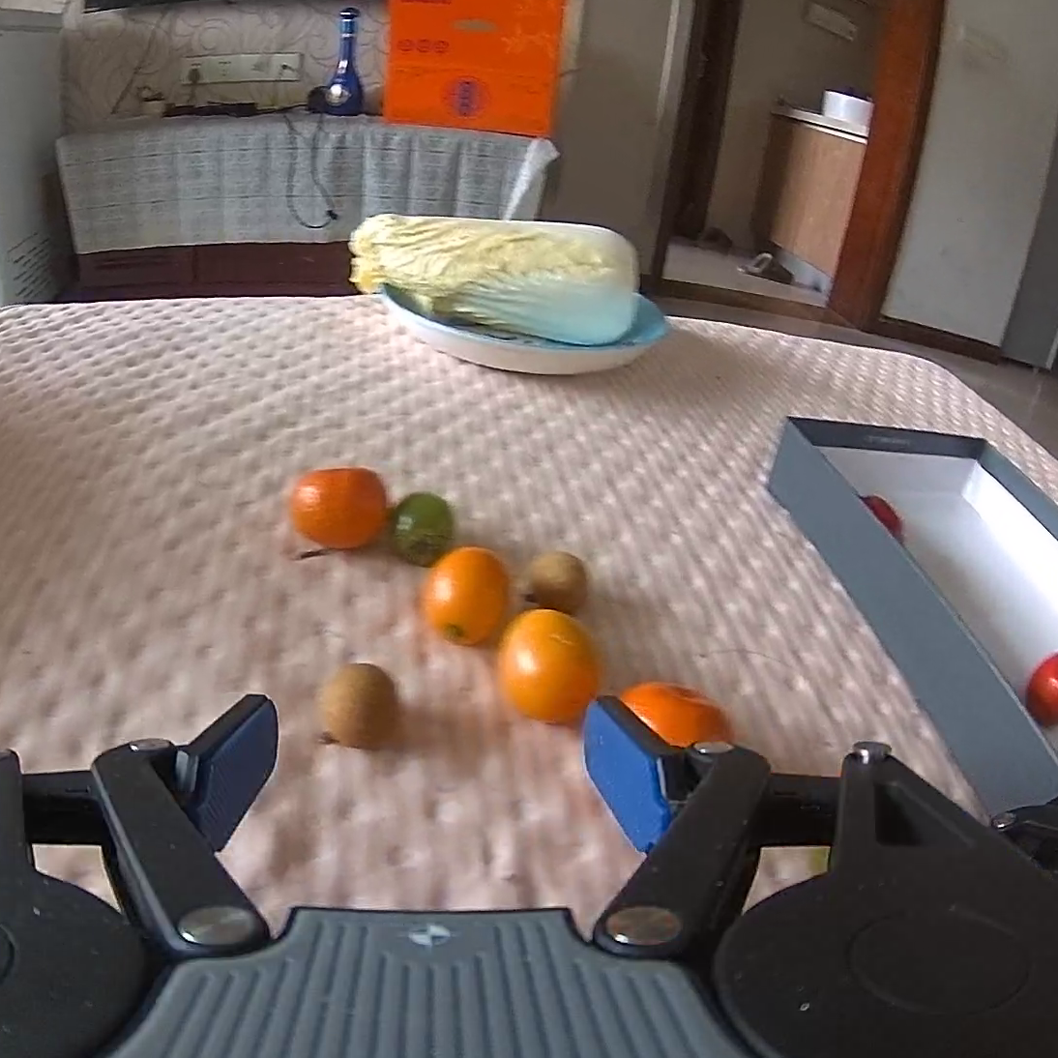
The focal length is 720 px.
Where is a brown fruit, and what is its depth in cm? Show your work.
Position in the image: (358, 705)
Edge pixels: (359, 662), (359, 749)
Size in the image = 749 − 662 = 87 px
Actual size ≈ 2.6 cm
Distance = focal length × actual size ÷ size in the image = 720 × 2.6 ÷ 87 = 21.5 cm
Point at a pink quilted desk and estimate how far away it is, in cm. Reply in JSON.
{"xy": [48, 516], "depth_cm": 28.8}
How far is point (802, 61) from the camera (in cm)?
264.4
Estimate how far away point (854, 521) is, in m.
0.28
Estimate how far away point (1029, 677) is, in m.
0.24
